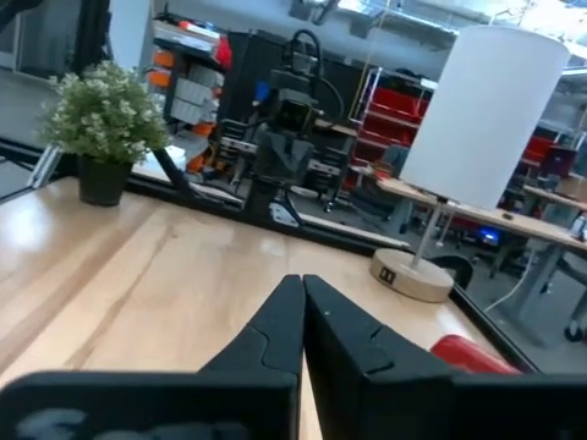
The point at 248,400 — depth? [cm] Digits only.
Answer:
3.5
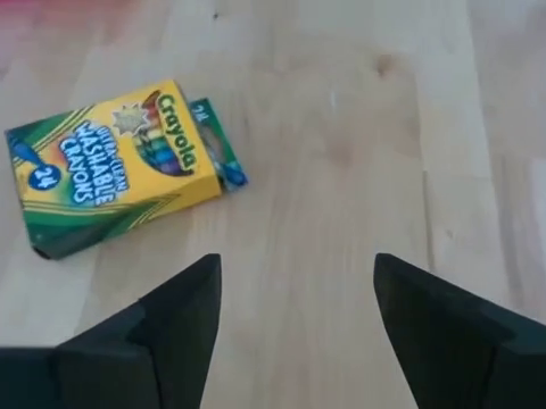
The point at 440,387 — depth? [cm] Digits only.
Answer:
7.5
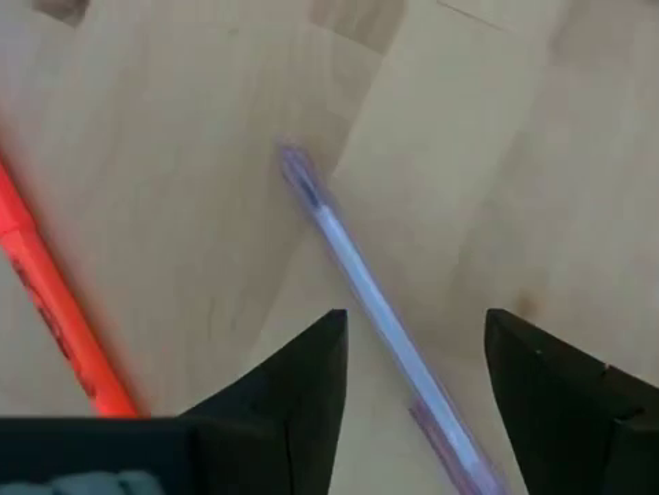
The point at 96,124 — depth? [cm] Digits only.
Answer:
15.4
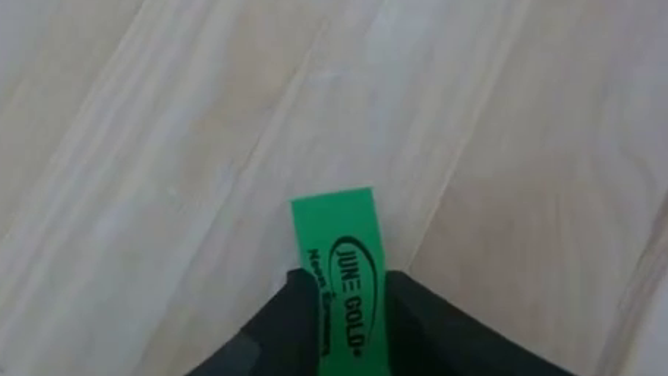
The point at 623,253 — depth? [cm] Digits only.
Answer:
9.8
